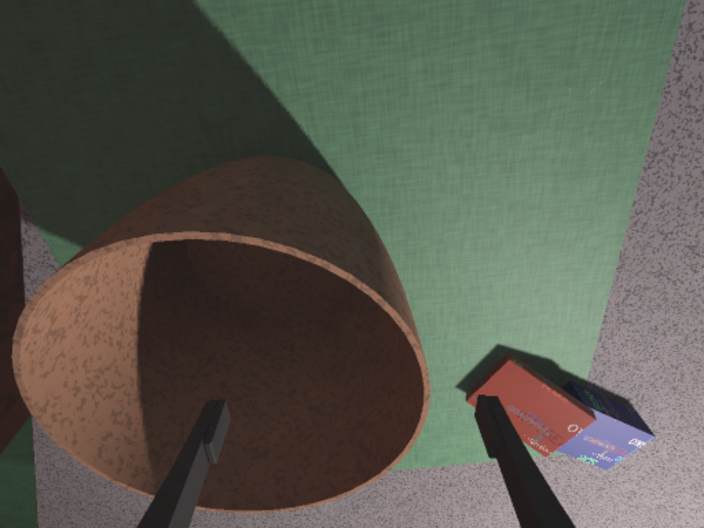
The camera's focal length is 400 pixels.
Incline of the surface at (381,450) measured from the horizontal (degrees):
89°
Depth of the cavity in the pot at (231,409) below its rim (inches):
5.4 in
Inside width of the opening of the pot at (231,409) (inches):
6.3 in
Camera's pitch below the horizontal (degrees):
58°
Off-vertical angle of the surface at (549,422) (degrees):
69°
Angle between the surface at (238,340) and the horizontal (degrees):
79°
